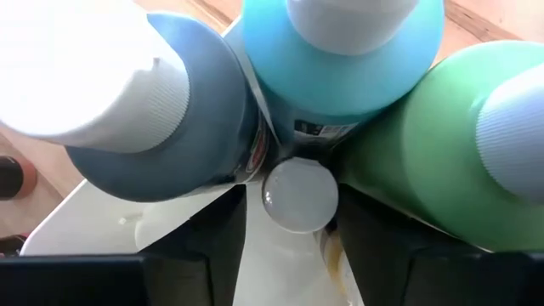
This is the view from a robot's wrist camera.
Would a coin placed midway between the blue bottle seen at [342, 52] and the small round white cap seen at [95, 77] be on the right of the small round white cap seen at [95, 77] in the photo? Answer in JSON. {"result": "yes"}
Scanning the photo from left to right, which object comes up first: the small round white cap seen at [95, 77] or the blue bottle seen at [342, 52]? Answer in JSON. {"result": "the small round white cap"}
